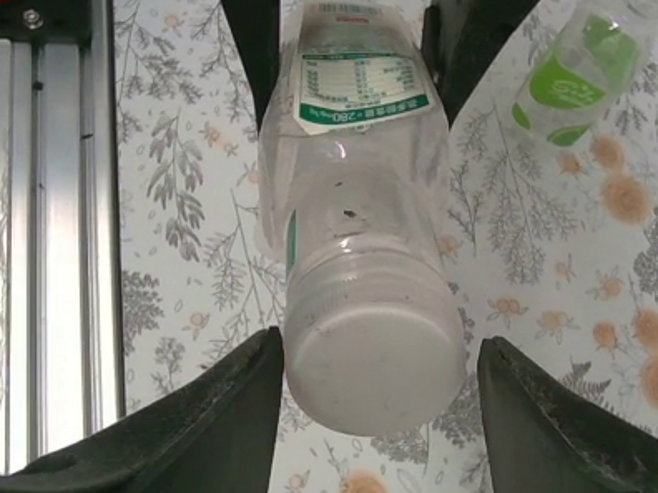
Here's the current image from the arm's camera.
1. If the green-tinted plastic bottle seen at (x=595, y=55) were turned to face toward the white cap seen at (x=374, y=342), which way would it face in the image, left or right?
Left.
2. With y growing downward, would a filter keeping objects whose y is greater than the y of the white cap seen at (x=374, y=342) keep the green-tinted plastic bottle seen at (x=595, y=55)?
No.
3. Quick one: tapping the green-tinted plastic bottle seen at (x=595, y=55) to move it farther from the white cap seen at (x=374, y=342). left or right side, as seen in the image?
Left.
4. A shout from the camera bounces off each object. Which of the green-tinted plastic bottle seen at (x=595, y=55) or the white cap seen at (x=374, y=342) sends its echo back slower?
The green-tinted plastic bottle.
